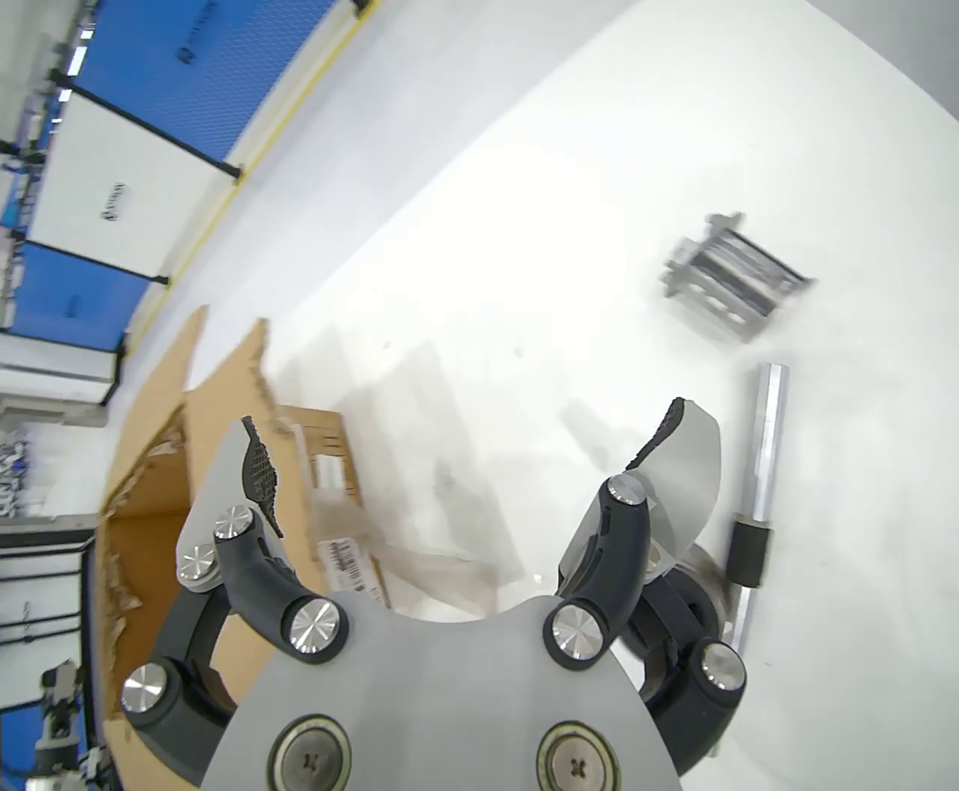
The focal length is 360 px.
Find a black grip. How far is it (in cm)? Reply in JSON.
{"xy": [751, 539], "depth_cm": 18.3}
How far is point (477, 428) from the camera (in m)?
0.318
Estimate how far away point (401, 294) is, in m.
0.395
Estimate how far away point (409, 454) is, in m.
0.359
